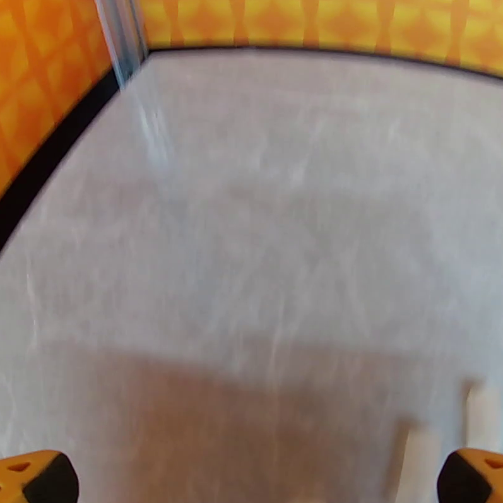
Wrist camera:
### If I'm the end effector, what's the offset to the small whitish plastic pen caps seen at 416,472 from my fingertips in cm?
right: 7.8; down: 6.4; forward: 3.1

